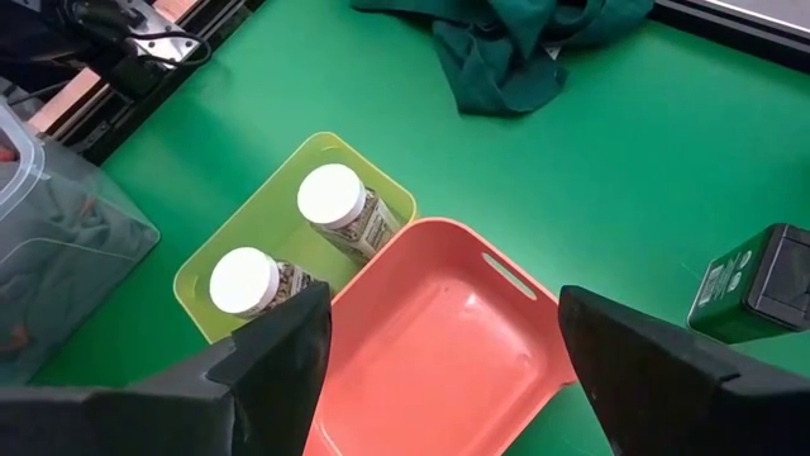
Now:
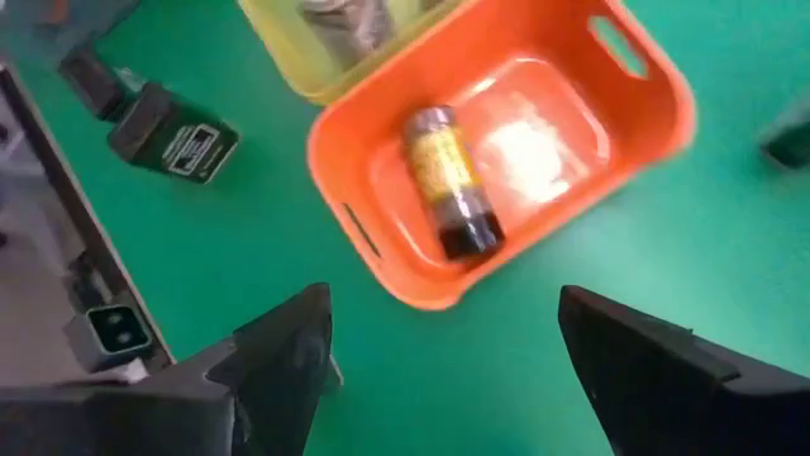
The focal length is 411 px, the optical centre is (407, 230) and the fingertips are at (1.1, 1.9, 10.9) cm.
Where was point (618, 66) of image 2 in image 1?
[518, 289]
